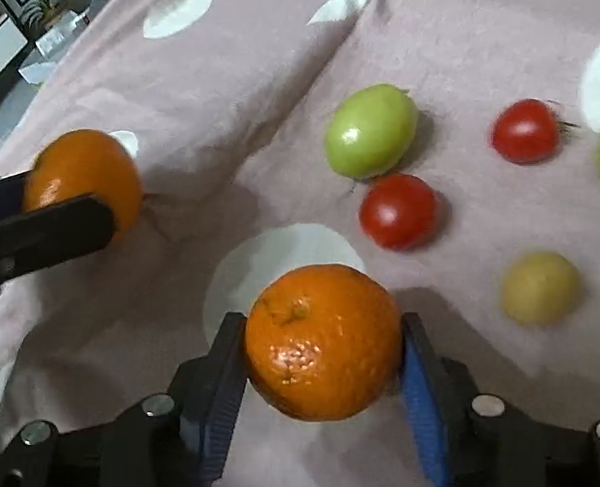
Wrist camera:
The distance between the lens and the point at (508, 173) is 17 cm.
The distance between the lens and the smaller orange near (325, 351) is 10 cm.
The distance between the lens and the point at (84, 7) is 187 cm.
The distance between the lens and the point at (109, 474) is 6 cm.
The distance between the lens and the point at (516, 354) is 13 cm.
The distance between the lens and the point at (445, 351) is 14 cm.
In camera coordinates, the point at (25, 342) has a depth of 16 cm.
